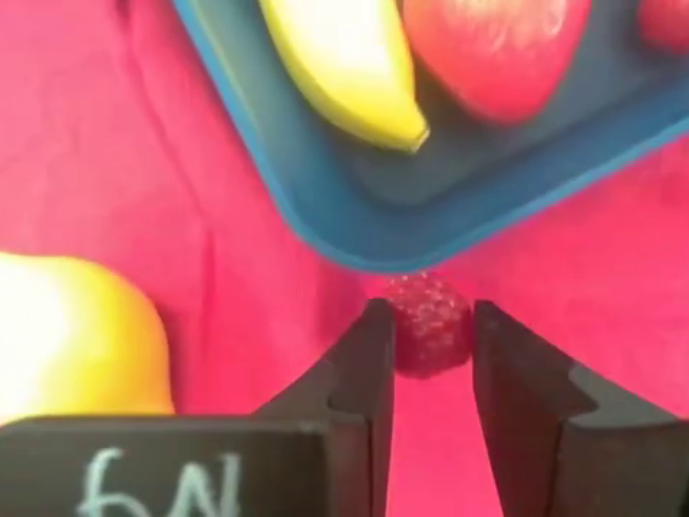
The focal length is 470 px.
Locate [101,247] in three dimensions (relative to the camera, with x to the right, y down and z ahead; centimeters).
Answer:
(-7.4, -0.3, 14.7)

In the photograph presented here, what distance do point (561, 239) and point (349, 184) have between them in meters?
0.06

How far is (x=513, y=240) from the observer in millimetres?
133

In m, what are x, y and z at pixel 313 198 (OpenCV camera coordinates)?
(-0.006, -0.012, 0.093)

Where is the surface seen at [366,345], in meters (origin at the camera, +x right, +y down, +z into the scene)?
(0.004, 0.015, 0.083)

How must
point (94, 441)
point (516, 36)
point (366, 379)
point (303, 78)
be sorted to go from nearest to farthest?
point (94, 441) → point (366, 379) → point (516, 36) → point (303, 78)

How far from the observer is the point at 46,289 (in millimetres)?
121

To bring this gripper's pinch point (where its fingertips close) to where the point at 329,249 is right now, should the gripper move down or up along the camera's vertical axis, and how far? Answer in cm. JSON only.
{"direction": "up", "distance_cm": 2.0}

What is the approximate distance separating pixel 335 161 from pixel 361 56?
0.04m

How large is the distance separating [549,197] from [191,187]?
0.11m

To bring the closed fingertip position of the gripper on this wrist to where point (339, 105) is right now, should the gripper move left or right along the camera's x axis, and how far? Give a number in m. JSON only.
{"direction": "left", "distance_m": 0.021}

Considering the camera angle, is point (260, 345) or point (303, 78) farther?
point (260, 345)

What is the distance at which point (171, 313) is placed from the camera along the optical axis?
5.76 inches

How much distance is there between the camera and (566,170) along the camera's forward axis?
0.273ft

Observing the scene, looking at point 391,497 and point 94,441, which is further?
point 391,497

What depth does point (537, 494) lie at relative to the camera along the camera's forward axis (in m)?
0.07

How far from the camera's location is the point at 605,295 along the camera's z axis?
0.13 metres

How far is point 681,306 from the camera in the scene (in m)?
0.13

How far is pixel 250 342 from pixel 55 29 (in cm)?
10.9

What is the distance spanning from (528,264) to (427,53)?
6.7 centimetres

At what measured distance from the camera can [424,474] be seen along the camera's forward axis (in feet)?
0.47

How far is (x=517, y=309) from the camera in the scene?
135 mm

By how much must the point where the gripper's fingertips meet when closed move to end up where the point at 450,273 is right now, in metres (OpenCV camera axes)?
(0.012, -0.014, 0.028)

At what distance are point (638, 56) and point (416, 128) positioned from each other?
0.07 metres

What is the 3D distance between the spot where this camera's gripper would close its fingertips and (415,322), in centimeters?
0.8

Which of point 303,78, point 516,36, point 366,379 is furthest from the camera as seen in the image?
point 303,78
